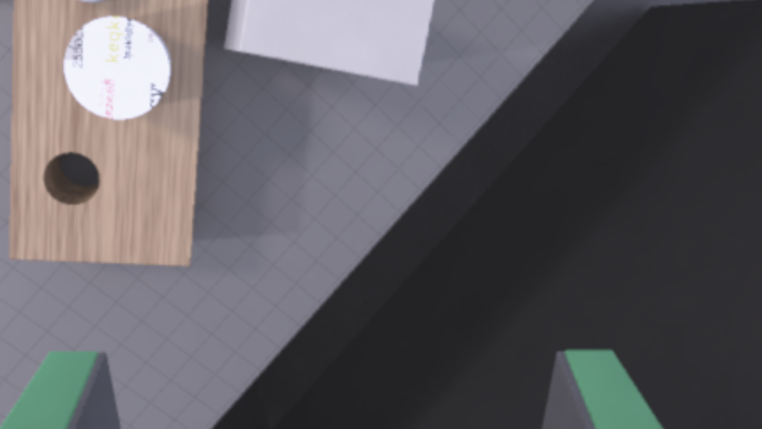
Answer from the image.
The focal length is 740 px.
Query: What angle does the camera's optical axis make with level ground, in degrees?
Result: 70 deg.
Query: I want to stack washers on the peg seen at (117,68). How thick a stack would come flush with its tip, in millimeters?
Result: 54 millimetres.
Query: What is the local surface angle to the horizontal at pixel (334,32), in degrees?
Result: 0 deg.
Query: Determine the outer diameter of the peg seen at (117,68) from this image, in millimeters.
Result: 46 millimetres.
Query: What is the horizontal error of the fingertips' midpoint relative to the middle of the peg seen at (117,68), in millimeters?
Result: 69 millimetres.
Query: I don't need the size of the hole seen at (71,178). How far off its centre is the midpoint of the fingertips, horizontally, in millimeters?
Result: 85 millimetres.
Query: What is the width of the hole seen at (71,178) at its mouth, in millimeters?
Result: 29 millimetres.
